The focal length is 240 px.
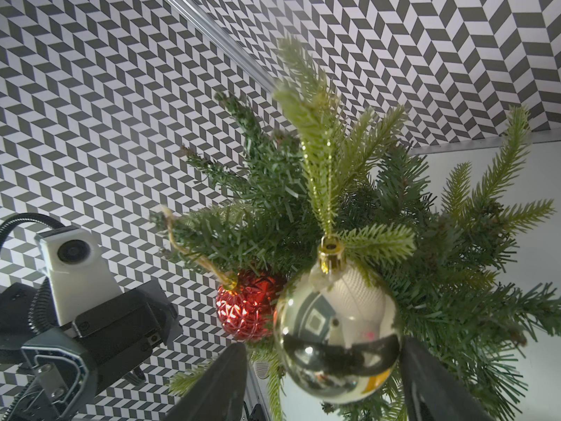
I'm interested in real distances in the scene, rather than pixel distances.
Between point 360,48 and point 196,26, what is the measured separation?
1.460 feet

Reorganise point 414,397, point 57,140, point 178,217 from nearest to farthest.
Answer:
point 414,397 < point 178,217 < point 57,140

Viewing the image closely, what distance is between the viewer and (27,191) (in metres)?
0.577

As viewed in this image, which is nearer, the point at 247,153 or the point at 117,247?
the point at 247,153

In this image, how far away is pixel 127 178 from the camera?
24.90 inches

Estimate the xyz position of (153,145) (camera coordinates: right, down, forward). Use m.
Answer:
(-0.319, -0.154, 0.639)

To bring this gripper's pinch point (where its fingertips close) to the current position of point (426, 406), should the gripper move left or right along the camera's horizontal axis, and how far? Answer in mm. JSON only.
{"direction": "right", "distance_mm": 28}

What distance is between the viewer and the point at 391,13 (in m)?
0.329

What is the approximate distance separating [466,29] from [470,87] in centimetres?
8.8

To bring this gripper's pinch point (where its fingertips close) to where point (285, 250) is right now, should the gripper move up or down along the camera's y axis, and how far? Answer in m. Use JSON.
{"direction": "up", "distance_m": 0.029}

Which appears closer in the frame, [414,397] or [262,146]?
[414,397]

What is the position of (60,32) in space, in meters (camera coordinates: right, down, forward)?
(-0.462, -0.351, 0.560)

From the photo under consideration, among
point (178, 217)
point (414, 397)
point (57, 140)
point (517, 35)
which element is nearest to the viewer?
point (414, 397)

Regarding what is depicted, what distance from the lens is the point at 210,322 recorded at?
76.1 centimetres

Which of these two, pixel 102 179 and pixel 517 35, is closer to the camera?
pixel 517 35

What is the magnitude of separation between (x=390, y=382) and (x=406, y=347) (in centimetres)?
1.3

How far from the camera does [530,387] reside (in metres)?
0.228

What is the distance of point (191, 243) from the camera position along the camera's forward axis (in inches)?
4.92

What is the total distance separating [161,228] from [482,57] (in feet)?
1.397

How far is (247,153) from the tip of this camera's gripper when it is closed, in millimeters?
102

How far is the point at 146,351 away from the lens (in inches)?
9.88

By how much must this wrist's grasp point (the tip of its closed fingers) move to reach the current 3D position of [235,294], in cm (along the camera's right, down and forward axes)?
(-3.9, -0.2, 6.3)

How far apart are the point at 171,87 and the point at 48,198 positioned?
1.211ft

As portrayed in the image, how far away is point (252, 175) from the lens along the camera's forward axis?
0.486ft

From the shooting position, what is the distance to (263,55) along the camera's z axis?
613mm

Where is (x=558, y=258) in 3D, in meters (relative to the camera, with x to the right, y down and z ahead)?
(0.345, 0.055, 0.257)

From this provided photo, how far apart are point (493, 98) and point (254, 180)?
41.5 centimetres
